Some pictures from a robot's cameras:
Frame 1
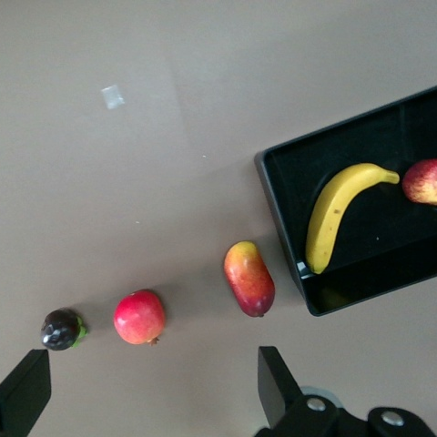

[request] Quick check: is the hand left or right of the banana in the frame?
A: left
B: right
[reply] A
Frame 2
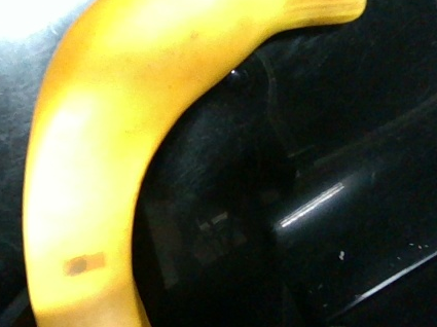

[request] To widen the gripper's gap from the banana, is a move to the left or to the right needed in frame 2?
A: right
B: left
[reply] A
